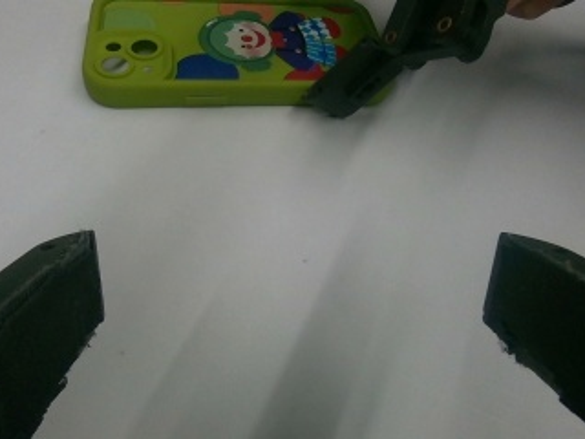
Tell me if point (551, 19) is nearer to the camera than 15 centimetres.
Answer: No
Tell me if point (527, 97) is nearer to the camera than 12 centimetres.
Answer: No
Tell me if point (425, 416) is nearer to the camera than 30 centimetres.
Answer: Yes
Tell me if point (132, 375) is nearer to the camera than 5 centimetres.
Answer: No
